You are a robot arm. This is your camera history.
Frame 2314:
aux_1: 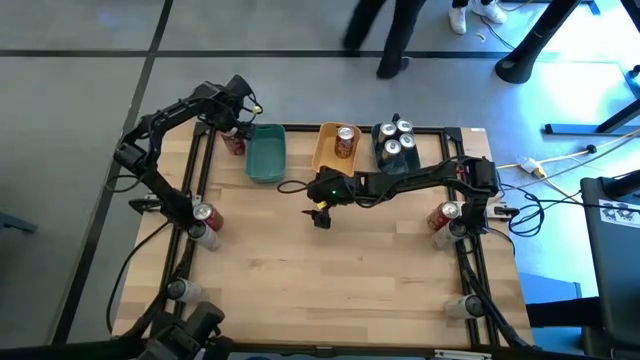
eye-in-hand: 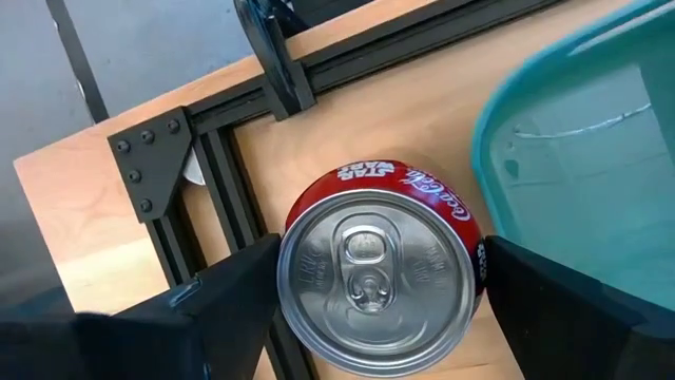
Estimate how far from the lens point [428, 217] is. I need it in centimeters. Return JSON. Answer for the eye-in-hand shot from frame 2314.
{"value_cm": 9.0}
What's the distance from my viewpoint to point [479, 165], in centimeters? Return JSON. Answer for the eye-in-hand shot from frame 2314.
{"value_cm": 17.1}
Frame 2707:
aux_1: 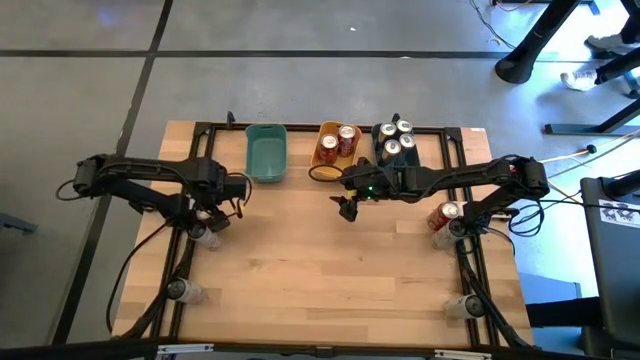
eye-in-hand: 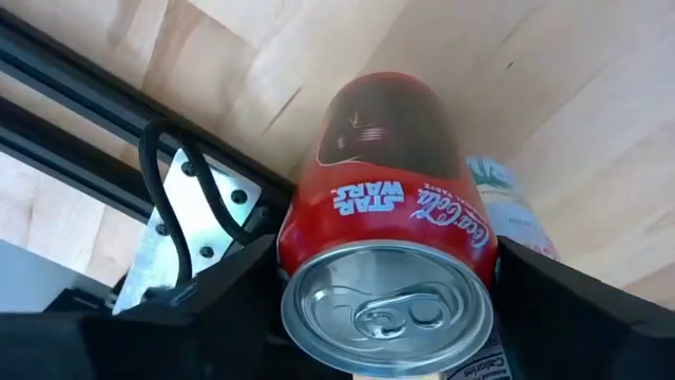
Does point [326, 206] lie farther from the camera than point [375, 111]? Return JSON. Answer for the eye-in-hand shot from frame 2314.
{"value": false}
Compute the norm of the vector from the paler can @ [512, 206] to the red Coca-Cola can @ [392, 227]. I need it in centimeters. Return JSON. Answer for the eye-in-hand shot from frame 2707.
{"value_cm": 10.4}
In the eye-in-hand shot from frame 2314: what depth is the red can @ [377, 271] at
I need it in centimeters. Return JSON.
{"value_cm": 9.4}
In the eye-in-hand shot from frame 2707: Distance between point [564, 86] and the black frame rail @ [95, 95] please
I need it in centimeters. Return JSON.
{"value_cm": 24.9}
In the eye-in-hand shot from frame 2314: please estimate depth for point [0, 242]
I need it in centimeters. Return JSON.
{"value_cm": 128.1}
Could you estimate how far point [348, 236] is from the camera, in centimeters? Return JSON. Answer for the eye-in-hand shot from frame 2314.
{"value_cm": 9.4}
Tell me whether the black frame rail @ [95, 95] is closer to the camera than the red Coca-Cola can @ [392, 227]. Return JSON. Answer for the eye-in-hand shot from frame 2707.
{"value": false}
